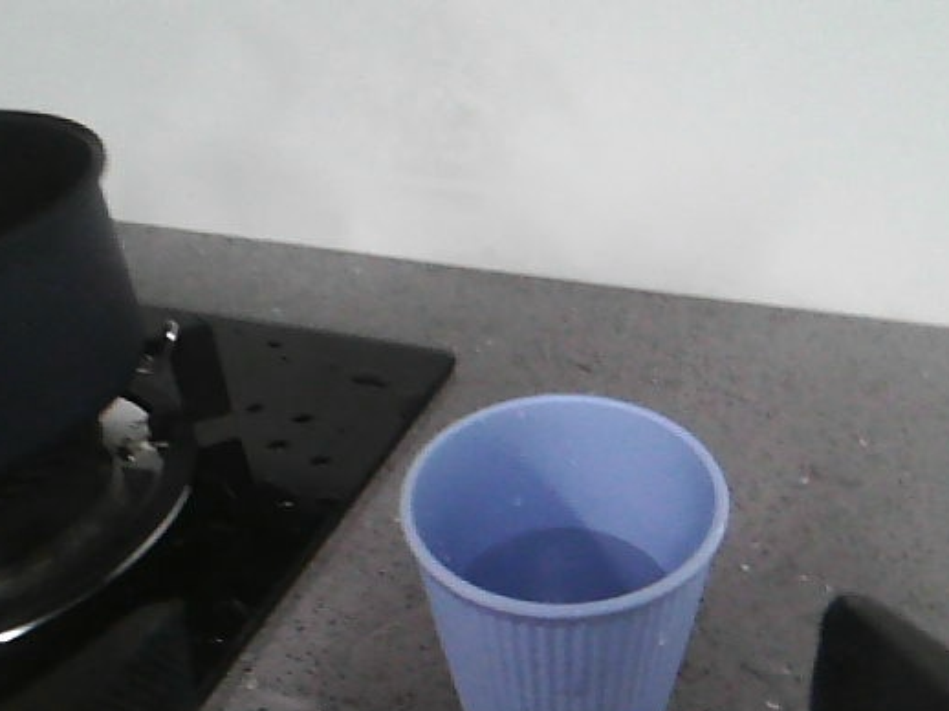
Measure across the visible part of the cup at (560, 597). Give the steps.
Real span ≈ 7.5 cm
Edge pixels: (410, 549), (687, 639)
Span in pixels = √((687 − 410)² + (639 − 549)²) = 291 px
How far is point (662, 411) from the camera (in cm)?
43.1
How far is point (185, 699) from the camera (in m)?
0.099
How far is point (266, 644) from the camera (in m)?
0.327
